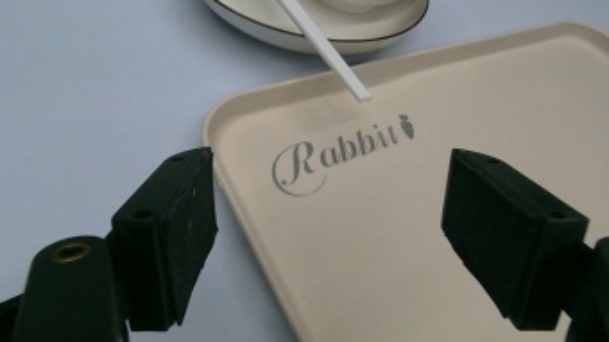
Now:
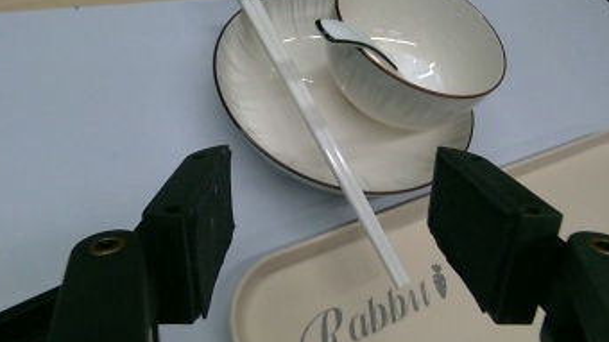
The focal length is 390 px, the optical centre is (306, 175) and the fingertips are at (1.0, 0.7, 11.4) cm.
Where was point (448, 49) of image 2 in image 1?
out of view
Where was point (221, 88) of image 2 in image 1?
out of view
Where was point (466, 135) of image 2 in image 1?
[422, 6]
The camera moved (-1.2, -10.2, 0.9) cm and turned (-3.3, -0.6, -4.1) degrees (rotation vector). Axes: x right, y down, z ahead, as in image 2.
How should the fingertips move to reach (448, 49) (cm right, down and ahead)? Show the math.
In image 1: out of view, so can't triangulate
Estimated depth ≈ 27.4 cm
Right of the camera = (x - centre x) × depth / focal length = (448 - 306) × 27.4 / 390 = 10.0 cm
Down from the camera = (y - centre y) × depth / focal length = (49 - 175) × 27.4 / 390 = -8.9 cm
Offset = (right, down, depth) - fingertips = (10.0, -8.9, 27.4) - (1.0, 0.7, 11.4) = (9.0, -9.6, 16.0) cm
Between the fingers? no
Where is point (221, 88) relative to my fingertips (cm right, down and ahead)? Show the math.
In image 1: out of view, so can't triangulate
Estimated depth ≈ 23.1 cm
Right of the camera = (x - centre x) × depth / focal length = (221 - 306) × 23.1 / 390 = -5.0 cm
Down from the camera = (y - centre y) × depth / focal length = (88 - 175) × 23.1 / 390 = -5.2 cm
Offset = (right, down, depth) - fingertips = (-5.0, -5.2, 23.1) - (1.0, 0.7, 11.4) = (-6.0, -5.9, 11.7) cm
Between the fingers? no
